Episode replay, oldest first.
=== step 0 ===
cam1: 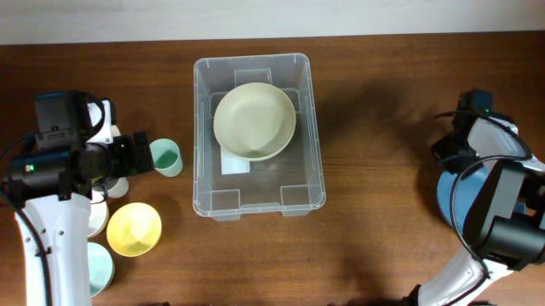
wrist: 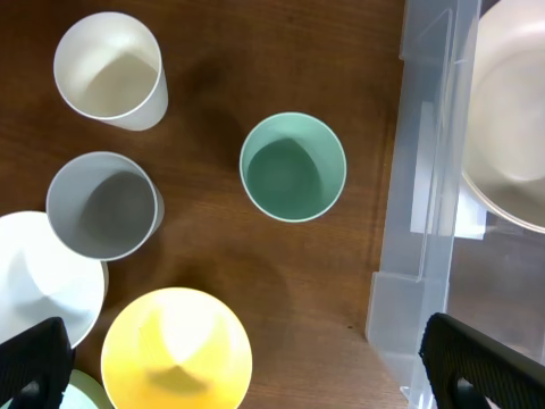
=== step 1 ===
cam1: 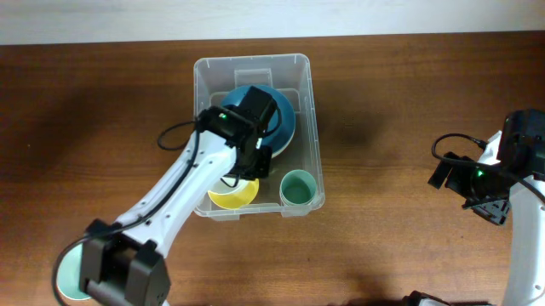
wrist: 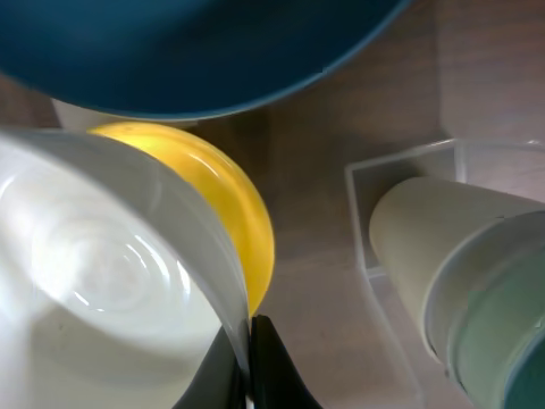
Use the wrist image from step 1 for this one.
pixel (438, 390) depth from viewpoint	28.2 cm
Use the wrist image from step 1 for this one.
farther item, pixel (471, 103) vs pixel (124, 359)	pixel (471, 103)
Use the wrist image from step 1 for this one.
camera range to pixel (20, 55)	12.7 cm
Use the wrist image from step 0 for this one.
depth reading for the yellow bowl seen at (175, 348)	33.1 cm
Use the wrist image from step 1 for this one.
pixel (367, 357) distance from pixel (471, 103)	17.9 cm
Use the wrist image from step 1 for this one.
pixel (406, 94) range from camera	21.0 cm
